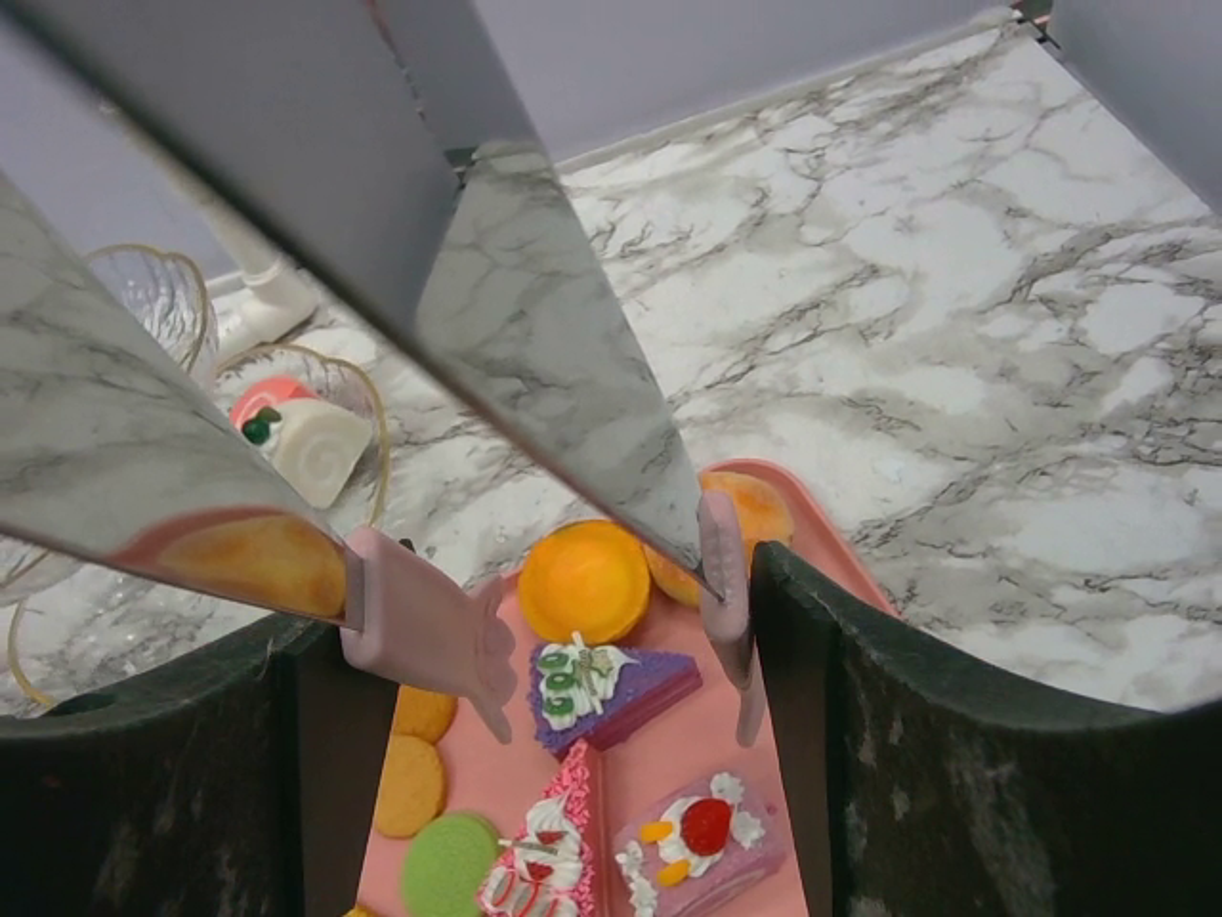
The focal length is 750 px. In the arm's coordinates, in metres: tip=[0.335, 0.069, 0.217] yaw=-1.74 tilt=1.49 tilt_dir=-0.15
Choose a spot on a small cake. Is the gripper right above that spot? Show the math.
Small cake: pixel (697, 849)
Spot straight below the gripper: (731, 784)
Offset right in the image: about -0.007 m
Offset up in the image: about -0.032 m
Image right, in the arm's axes = (cos(yaw), sin(yaw)) = (cos(-1.74), sin(-1.74)) = (-0.168, -0.986)
Image up, in the arm's axes = (-sin(yaw), cos(yaw)) = (0.986, -0.168)
Move = offset right * image right + offset up * image up = -0.007 * (-0.168, -0.986) + (-0.032) * (0.986, -0.168) = (-0.030, 0.012) m
New position = tip + move = (0.335, 0.069) + (-0.030, 0.012) = (0.305, 0.081) m
Length of the move = sqrt((-0.030)^2 + 0.012^2) = 0.032 m
Lined up (within 0.02 m)? 0.032 >= 0.02, so no
